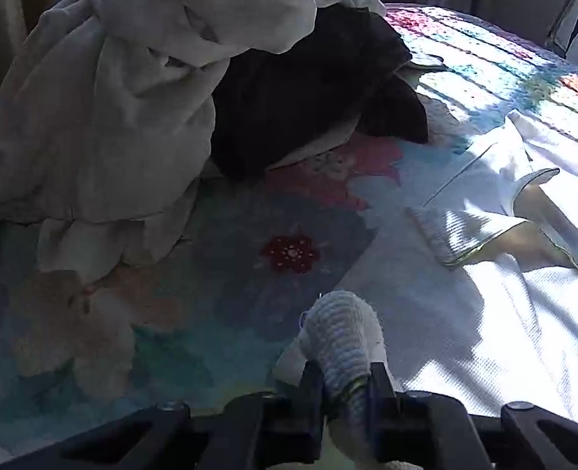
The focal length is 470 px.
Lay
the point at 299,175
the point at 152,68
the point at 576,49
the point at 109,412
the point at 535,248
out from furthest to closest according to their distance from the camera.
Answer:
the point at 576,49, the point at 299,175, the point at 535,248, the point at 152,68, the point at 109,412

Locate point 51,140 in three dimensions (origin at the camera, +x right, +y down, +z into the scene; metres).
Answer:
(-0.200, -0.081, 0.355)

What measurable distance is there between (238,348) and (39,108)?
0.255 metres

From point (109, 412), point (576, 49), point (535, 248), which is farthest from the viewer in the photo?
point (576, 49)

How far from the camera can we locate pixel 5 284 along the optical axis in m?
0.355

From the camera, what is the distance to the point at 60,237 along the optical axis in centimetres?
35.5

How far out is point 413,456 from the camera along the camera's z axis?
0.294 ft

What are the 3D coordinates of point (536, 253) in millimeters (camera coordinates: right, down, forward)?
(236, 15, 406)

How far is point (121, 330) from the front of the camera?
0.312 metres

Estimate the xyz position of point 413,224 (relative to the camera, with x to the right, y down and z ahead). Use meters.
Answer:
(0.117, -0.011, 0.436)

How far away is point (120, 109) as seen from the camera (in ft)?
1.111

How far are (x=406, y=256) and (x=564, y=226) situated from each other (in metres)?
0.191

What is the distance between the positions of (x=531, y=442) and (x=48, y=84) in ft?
1.312

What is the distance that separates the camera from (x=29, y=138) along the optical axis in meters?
0.350

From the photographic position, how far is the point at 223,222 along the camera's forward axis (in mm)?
427

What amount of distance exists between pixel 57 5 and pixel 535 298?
1.694 feet

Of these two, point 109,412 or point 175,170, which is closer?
point 109,412

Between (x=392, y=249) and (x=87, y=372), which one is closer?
(x=87, y=372)

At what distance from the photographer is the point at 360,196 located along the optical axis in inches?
18.23

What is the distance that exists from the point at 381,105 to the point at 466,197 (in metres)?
0.159

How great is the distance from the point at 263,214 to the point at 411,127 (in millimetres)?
234

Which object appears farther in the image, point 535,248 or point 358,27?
point 358,27

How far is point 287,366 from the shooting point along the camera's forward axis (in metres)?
0.310
